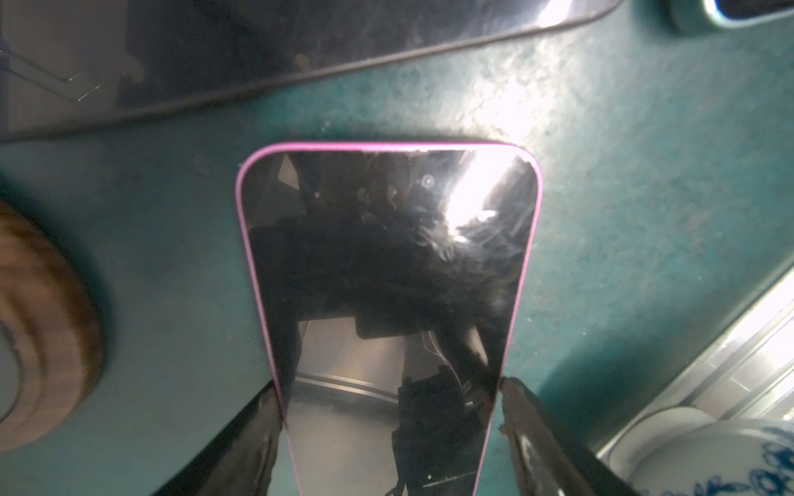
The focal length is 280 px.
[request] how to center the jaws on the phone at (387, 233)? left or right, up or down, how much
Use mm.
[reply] Before approaching the phone at (387, 233), the arm must first move 1 millimeter left and 58 millimeters up.
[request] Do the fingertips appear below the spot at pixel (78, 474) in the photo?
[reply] No.
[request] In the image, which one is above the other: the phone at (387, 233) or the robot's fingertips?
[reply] The phone at (387, 233) appears above the robot's fingertips in the image.
